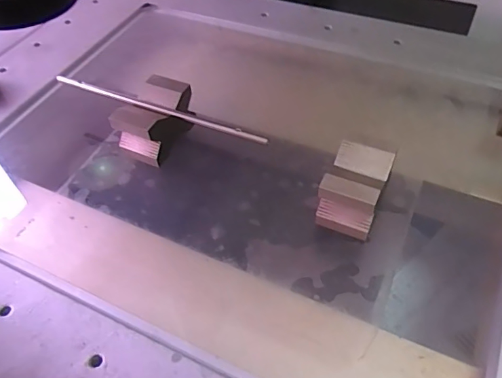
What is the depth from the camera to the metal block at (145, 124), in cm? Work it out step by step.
Edges: (188, 83), (128, 155)
Physical span across the view ~ 7.6 cm
Apparent span = sqrt((188 - 128)**2 + (155 - 83)**2) = 94 px
Focal length ~ 450 px
Depth = focal length * physical span / apparent span = 450 * 7.6 / 94 = 36.4 cm
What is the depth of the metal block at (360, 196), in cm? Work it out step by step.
Edges: (368, 145), (337, 231)
Physical span across the view ~ 6.3 cm
Apparent span = sqrt((368 - 337)**2 + (231 - 145)**2) = 91 px
Depth = focal length * physical span / apparent span = 450 * 6.3 / 91 = 31.2 cm
